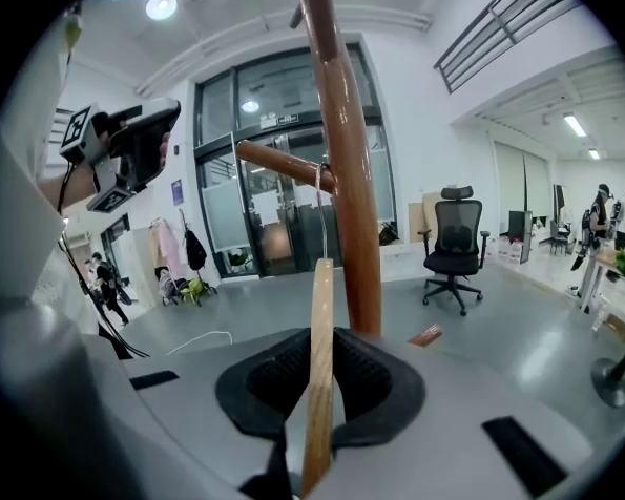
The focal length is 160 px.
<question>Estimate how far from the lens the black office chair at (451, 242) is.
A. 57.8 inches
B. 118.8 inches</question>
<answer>A.</answer>
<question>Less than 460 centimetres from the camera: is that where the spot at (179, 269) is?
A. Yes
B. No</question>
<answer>A.</answer>
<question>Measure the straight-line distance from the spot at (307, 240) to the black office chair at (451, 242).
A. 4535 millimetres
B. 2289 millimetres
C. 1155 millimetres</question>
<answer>B.</answer>
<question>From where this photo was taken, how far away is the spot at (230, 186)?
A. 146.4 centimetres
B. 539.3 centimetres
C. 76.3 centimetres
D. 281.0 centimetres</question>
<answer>D.</answer>
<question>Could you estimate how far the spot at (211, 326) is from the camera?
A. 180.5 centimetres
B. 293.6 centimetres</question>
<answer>A.</answer>
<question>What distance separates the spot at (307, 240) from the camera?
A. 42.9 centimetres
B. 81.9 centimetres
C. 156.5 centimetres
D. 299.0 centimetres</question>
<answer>D.</answer>
